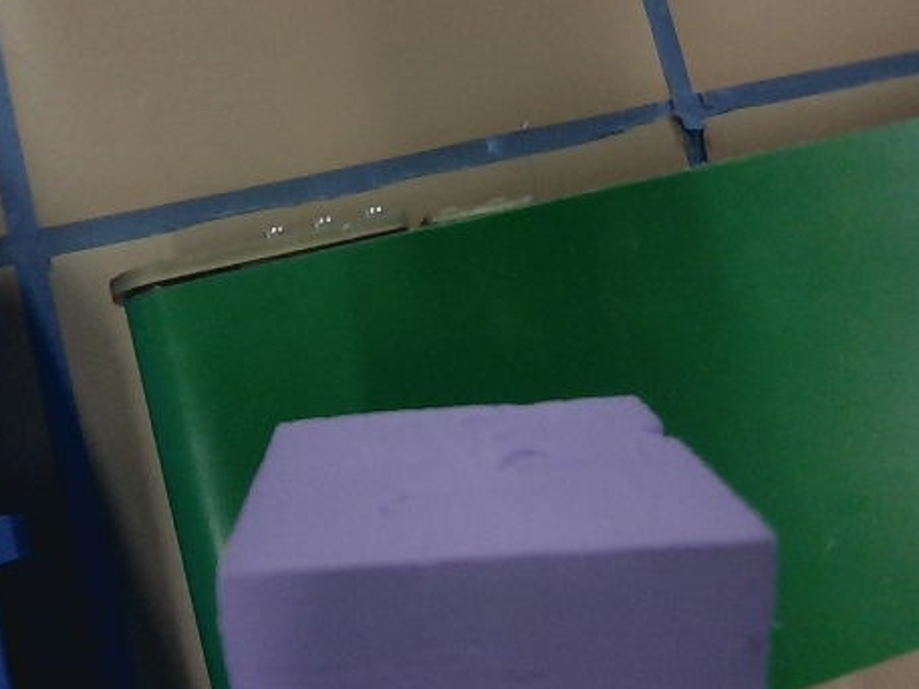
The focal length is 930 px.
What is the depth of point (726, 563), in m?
0.098
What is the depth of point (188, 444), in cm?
23.6
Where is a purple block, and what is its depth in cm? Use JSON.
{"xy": [494, 613], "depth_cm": 9.9}
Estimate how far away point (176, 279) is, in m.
0.241
